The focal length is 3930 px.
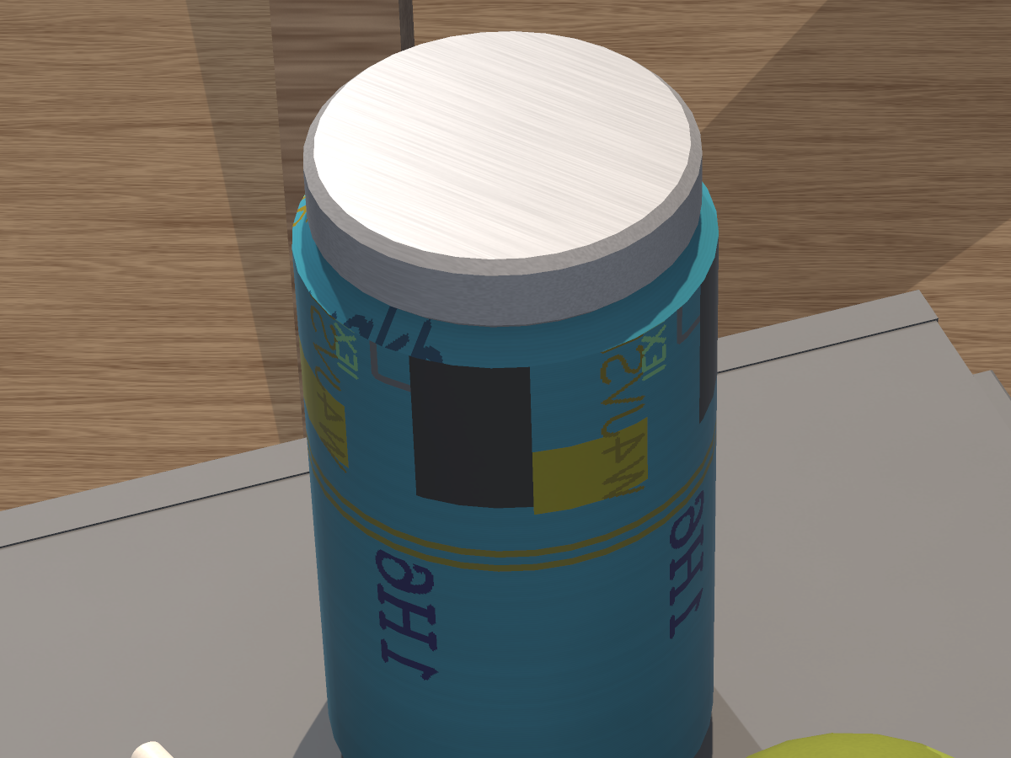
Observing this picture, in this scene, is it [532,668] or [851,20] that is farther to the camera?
[851,20]

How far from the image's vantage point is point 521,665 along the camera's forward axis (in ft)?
2.376

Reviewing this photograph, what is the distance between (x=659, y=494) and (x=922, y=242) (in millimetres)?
2315

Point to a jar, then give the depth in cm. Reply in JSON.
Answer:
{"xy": [510, 403], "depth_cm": 68.3}

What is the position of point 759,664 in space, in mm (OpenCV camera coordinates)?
(51, 58, 797)

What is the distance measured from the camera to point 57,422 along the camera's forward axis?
287.2 centimetres

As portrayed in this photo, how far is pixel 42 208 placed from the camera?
10.059ft

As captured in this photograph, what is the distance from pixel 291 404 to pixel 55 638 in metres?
2.073

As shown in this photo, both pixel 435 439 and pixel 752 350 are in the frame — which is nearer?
pixel 435 439

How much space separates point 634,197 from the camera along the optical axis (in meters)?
0.680

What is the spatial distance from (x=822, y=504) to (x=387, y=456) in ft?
0.527

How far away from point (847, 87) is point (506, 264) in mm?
2516

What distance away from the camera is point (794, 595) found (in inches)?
31.97

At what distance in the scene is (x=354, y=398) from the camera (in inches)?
27.43

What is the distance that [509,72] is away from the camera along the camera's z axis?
2.326 ft

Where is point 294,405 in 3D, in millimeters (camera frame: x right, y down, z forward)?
(-155, 19, 2879)

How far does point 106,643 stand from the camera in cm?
80.6

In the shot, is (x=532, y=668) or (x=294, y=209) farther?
(x=294, y=209)
